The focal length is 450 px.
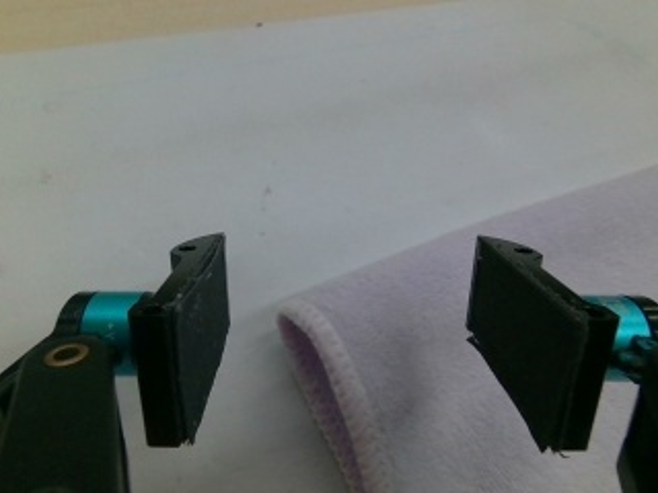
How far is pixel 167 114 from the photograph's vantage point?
162 millimetres

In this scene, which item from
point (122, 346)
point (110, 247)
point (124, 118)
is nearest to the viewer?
point (122, 346)

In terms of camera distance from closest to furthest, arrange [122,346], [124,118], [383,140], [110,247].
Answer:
1. [122,346]
2. [110,247]
3. [124,118]
4. [383,140]

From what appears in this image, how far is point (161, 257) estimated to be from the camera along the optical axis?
13.1 centimetres

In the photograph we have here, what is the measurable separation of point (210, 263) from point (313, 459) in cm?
5.9

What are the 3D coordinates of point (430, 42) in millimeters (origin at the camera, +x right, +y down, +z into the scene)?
(50, -102, 224)

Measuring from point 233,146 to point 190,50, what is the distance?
0.057 meters

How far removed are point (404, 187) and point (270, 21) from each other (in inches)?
4.25

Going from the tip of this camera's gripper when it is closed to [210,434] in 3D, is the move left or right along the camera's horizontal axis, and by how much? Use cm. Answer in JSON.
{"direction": "left", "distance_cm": 3.3}

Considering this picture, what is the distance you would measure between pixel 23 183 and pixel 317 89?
0.376 feet

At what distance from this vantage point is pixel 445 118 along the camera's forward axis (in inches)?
7.64

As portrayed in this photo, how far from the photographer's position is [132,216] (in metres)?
0.137

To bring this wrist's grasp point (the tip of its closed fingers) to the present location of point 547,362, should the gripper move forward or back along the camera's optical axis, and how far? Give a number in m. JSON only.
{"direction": "back", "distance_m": 0.037}

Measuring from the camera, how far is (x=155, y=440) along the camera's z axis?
6.9 cm

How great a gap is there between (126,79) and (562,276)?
0.580 ft

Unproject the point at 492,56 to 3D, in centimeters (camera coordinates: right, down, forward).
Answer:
(8.2, -9.6, 22.8)

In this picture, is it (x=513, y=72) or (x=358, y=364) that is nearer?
(x=358, y=364)

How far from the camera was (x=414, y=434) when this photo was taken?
4.73 inches

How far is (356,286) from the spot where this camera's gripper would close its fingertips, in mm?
16

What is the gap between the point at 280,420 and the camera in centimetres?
11.5

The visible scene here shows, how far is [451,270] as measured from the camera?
14.0 centimetres

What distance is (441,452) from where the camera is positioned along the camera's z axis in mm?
119

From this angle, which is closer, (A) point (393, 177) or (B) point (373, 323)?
(B) point (373, 323)

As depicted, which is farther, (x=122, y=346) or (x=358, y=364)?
(x=358, y=364)

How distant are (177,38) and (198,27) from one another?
0.017 m

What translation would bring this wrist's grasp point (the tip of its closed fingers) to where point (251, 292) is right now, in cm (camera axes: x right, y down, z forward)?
(-2.7, 0.6, 1.8)

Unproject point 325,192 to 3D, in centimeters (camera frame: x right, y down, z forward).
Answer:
(-0.1, -1.9, 15.8)
